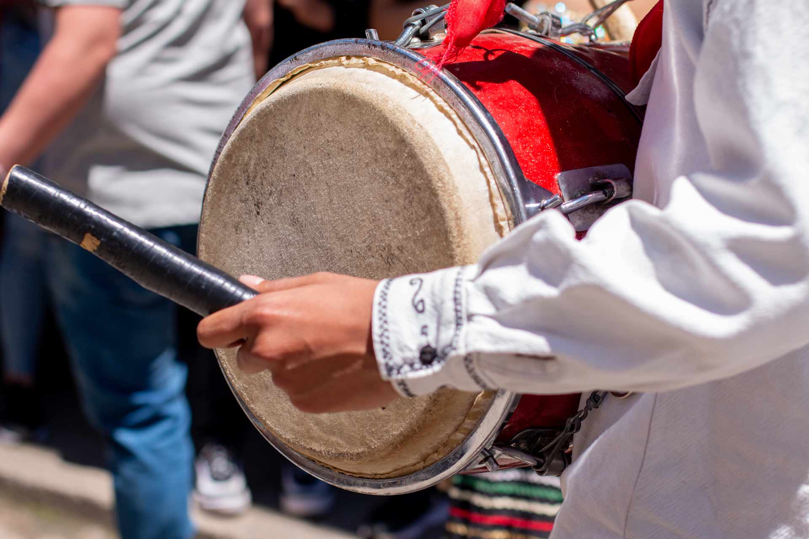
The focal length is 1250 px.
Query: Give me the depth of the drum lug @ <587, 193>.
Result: 96.9 centimeters
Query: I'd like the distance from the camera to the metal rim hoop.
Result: 93.6 centimeters
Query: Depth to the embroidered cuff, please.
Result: 82.6 centimeters
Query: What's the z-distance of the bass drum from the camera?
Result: 97.9 centimeters
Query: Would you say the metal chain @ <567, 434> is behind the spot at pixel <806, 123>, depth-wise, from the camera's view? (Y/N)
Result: Y
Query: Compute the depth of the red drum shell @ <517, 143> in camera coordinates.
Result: 96.8 centimeters
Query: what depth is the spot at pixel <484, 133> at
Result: 95.4 centimeters
